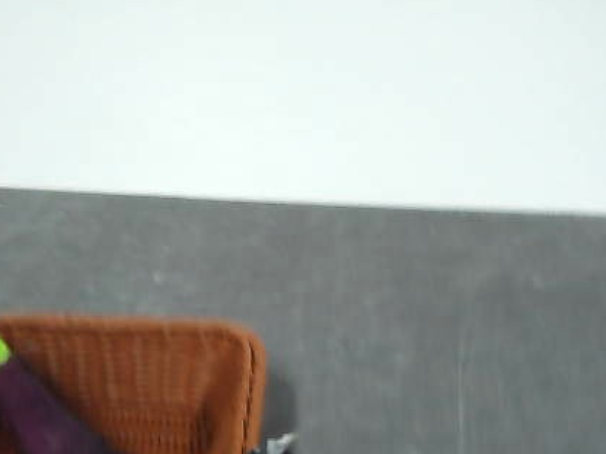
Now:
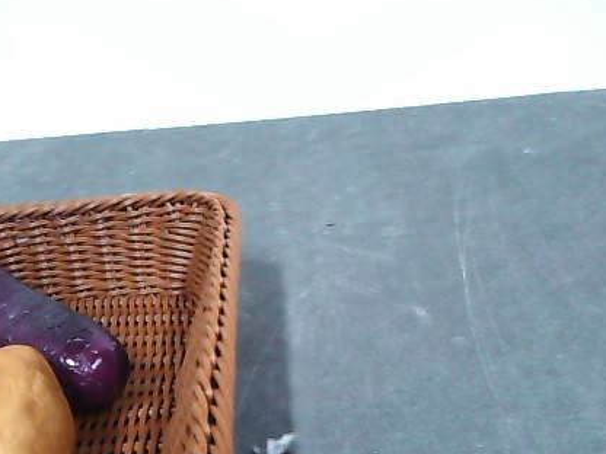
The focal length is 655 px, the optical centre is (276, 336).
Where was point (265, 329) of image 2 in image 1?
out of view
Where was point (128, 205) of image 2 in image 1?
[166, 331]
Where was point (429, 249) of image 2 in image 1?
[432, 387]
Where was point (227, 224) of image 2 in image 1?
[254, 370]
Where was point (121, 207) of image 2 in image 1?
[159, 331]
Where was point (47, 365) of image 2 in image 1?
out of view
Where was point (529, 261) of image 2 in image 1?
[522, 416]
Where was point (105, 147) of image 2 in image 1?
[143, 214]
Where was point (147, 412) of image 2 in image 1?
out of view
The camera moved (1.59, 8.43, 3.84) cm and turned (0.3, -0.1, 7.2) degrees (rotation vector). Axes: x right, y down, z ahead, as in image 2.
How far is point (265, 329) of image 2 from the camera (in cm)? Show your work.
Match in image 1: out of view, so can't triangulate
Depth by eye: about 38.2 cm
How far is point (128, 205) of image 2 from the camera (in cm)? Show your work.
Match in image 1: (166, 331)
Lens distortion: small
Corrected for the turn = (166, 331) rotated by (-0.3, 0.1, -7.2) degrees = (168, 348)
Disparity in y = 348 - 205 = 143 px
Pixels from centre = 348 - 336 = 12 px
Depth = (focal length * move down - pixels from centre * move ahead) / disparity = (655 * 8.43 - 12 * 3.84) / 143 = (5521.65 - 46.08) / 143 = 5475.57 / 143 = 38.3 cm
